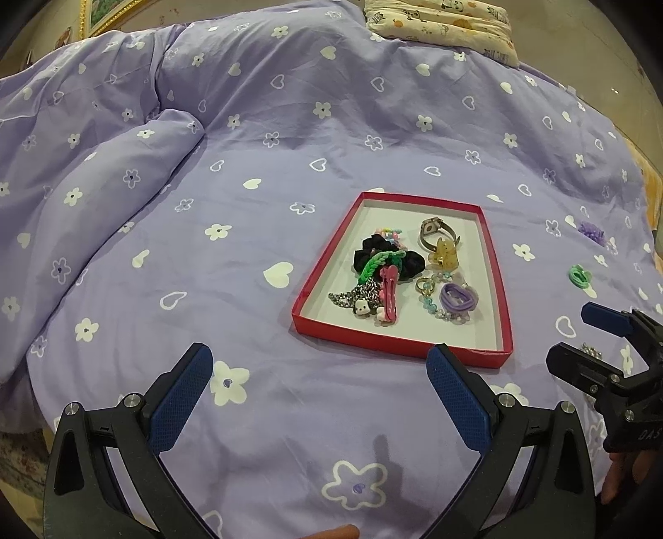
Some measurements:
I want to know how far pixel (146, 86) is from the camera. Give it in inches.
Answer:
19
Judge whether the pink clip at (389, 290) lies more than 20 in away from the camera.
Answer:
no
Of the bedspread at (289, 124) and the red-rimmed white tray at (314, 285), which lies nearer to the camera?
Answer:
red-rimmed white tray
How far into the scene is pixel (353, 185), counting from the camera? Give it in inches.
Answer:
18
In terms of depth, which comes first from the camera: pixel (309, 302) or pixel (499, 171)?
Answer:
pixel (309, 302)
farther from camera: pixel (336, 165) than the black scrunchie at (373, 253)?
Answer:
yes
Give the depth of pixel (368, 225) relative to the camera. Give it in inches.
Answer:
15
